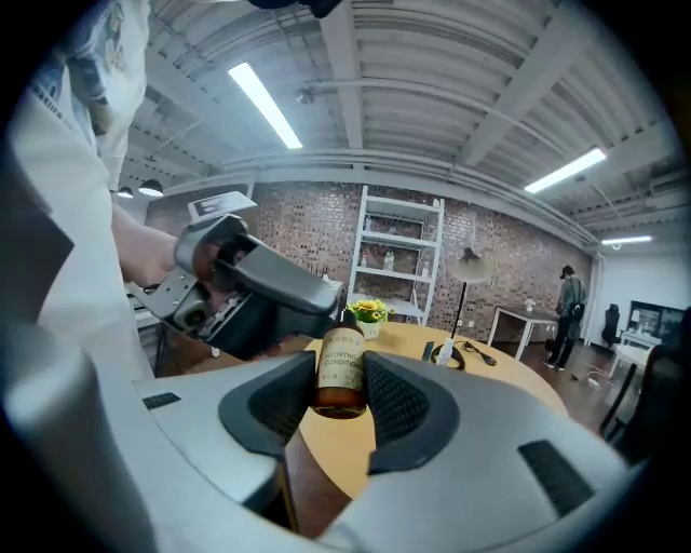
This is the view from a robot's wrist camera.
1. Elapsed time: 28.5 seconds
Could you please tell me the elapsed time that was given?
The elapsed time given is 28.5 seconds.
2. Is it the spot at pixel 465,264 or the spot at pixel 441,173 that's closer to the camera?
The spot at pixel 465,264 is closer to the camera.
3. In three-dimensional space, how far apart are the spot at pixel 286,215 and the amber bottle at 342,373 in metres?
Close to 3.0 metres.
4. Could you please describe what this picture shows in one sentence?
A gripper holds a labelled brown bottle near a round wooden table in a room with a brick wall, white shelving, and a person standing in the background.
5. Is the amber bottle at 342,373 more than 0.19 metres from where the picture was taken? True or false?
False
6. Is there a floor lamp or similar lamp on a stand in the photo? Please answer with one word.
Yes
